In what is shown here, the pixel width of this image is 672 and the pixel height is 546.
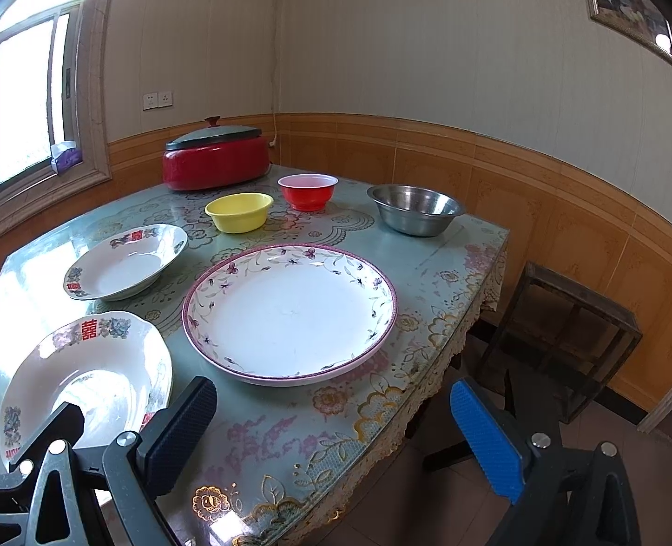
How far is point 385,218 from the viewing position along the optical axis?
487 millimetres

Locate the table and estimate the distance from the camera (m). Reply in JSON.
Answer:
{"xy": [437, 267], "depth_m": 0.390}

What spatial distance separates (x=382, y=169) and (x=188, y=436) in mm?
1535

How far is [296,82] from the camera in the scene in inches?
60.00

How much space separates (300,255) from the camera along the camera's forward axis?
0.360m

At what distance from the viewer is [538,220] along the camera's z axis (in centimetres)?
102.1

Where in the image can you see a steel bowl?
(416, 209)

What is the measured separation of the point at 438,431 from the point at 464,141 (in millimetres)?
1260

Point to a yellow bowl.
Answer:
[240,211]

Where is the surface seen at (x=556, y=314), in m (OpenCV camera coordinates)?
(1.049, 0.173, 1.047)

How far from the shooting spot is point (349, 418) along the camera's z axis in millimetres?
194

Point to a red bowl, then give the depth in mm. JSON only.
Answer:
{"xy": [308, 191], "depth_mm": 516}

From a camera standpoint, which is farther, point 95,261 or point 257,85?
point 257,85

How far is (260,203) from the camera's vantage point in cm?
49.9

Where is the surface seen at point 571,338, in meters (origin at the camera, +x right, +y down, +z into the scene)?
(1.156, 0.293, 1.019)

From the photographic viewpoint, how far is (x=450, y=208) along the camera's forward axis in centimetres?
51.5

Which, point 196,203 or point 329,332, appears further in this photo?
point 196,203

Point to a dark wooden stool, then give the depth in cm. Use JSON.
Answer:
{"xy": [572, 323], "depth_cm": 99.8}

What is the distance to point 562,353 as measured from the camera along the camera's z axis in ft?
3.499

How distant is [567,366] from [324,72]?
82.76 inches

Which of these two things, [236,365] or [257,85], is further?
[257,85]

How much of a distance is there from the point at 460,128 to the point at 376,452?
1.330m
